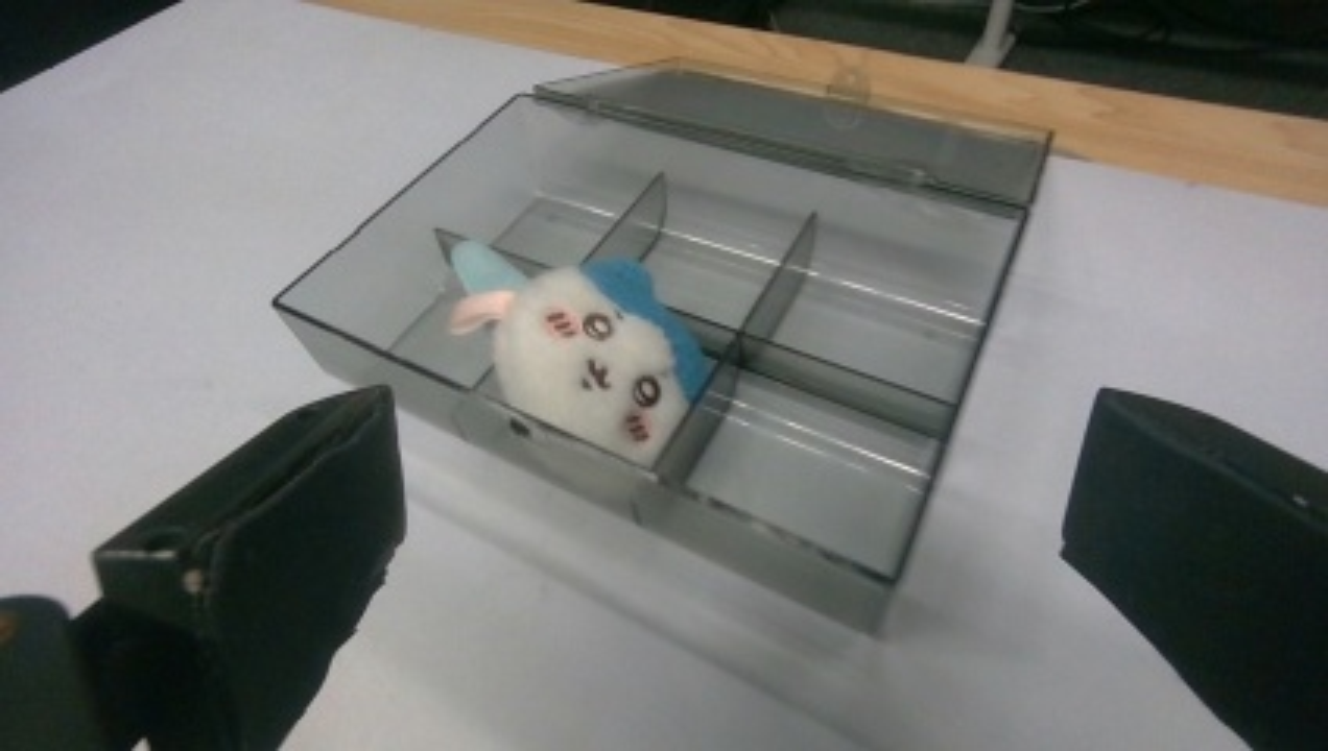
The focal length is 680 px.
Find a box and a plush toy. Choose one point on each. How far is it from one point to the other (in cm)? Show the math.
Box: at (819, 214), depth ≈ 23.0 cm
Plush toy: at (596, 355), depth ≈ 17.7 cm
Offset in the image plane ≈ 8.5 cm
Depth offset = 23.0 - 17.7 = 5.3 cm
Total distance = √(offset in the image plane² + depth offset²) = √(8.5² + 5.3²) = 10.0 cm
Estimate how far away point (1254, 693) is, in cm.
6.6
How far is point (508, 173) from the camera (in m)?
0.264
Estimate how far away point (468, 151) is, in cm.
24.2
